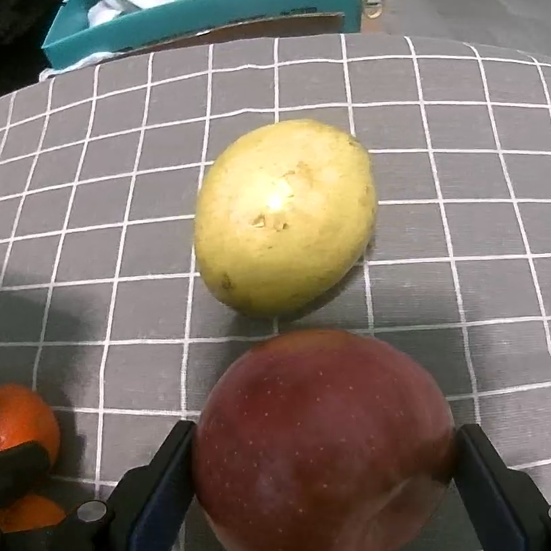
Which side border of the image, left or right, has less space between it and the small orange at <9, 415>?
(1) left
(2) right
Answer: (1)
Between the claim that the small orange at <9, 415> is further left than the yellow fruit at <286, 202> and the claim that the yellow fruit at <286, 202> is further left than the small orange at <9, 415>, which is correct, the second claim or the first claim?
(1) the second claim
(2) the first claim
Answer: (2)
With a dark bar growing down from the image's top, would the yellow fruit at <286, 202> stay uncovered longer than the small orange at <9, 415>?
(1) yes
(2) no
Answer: (2)
